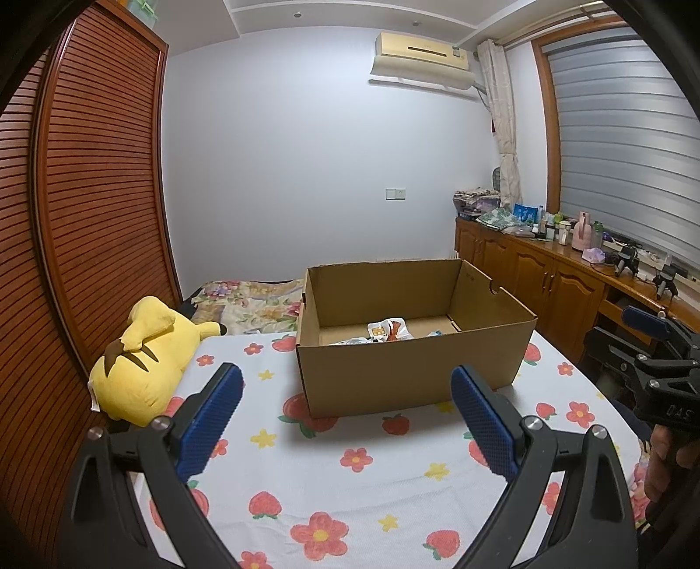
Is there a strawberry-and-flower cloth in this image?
Yes.
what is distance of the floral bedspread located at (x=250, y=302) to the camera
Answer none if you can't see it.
Approx. 127.2 cm.
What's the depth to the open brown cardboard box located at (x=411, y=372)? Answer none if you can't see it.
Approx. 29.4 cm.
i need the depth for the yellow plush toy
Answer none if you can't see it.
Approx. 46.7 cm.
